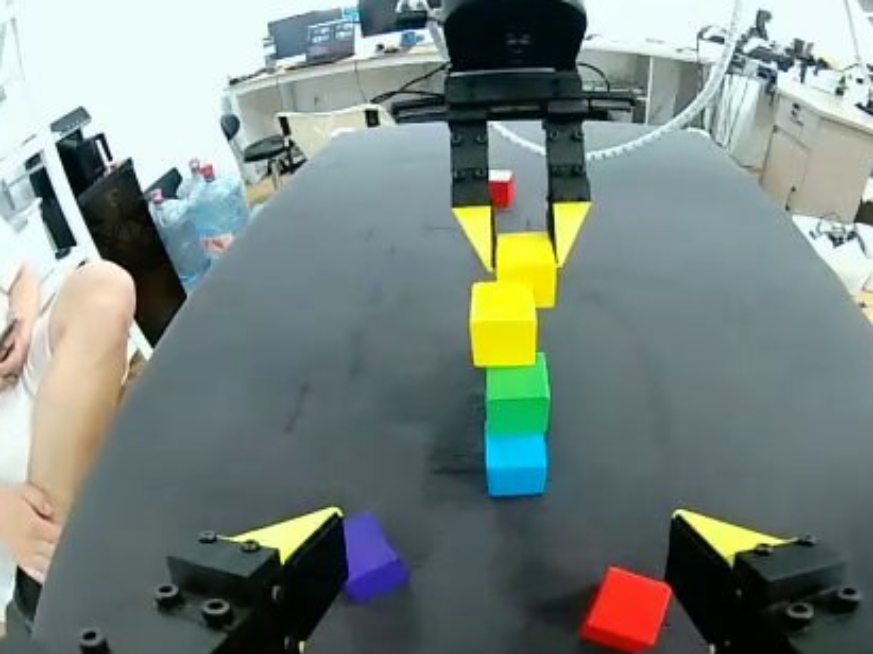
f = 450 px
(1) Which direction would be a mistaken instruction for sliding from the purple cube at (379,572) over to the red cube at (627,610) in this image, left or right?
Solution: Left
(2) A lid slides in horizontally and hides the green cube at (515,391) only after hiding the purple cube at (379,572). From which side of the image does it enter: right or left?
Solution: Left
(3) Which side of the frame, right or left, holds the red cube at (627,610)?
Solution: Right
